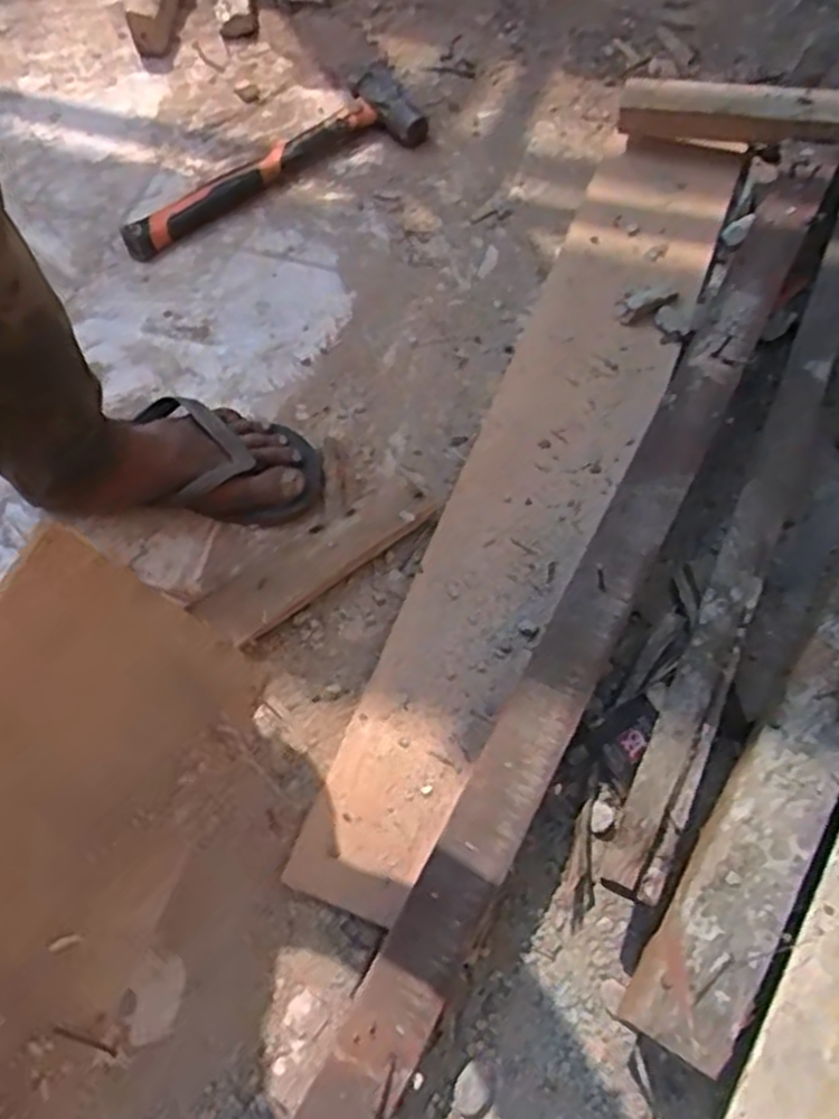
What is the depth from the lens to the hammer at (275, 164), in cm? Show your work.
Edges: (121, 237), (418, 108)
Real span across the view ≈ 36.3 cm
Span in the image = sqrt((418 - 121)^2 + (237 - 108)^2) = 324 px
Focal length ≈ 860 px
Depth = focal length * real span / span in the image = 860 * 36.3 / 324 = 96.4 cm
